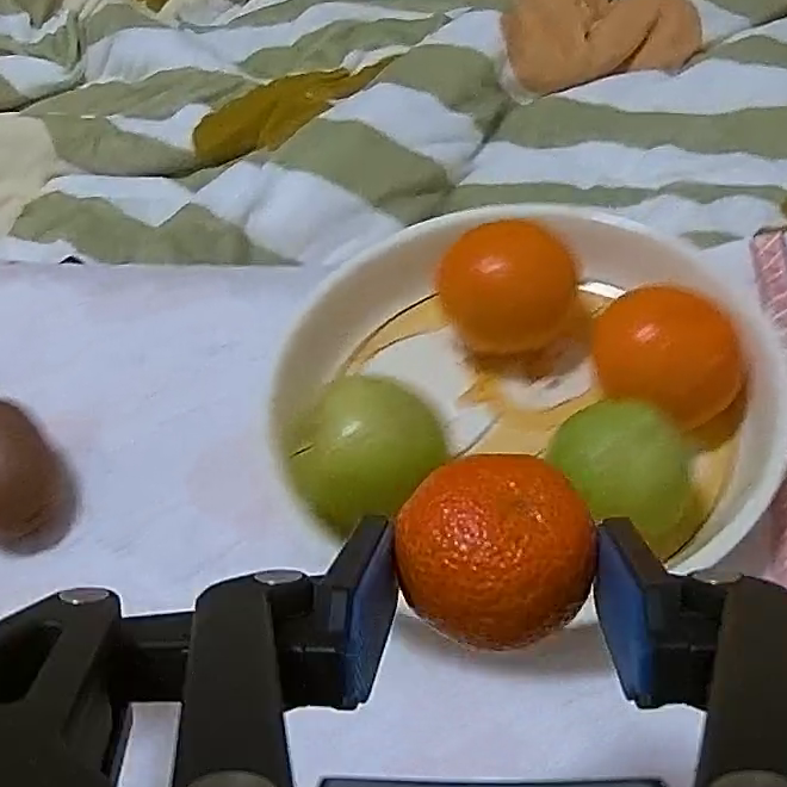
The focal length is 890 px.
Operator: Does the cream oval bowl at pixel [619, 252] need to move down or up in the image so that it reaches the big orange at pixel [493, 532]?
Robot: Down.
Operator: To bring the big orange at pixel [493, 532] to the cream oval bowl at pixel [619, 252], is the motion to the right or to the left in the image?
Robot: Right.
Operator: Is the big orange at pixel [493, 532] more than 1 centimeter wide? (yes/no)
Robot: Yes.
Operator: Destination is the big orange at pixel [493, 532]. Moving the cream oval bowl at pixel [619, 252] there: closer to the camera or farther from the camera?
Robot: Closer.
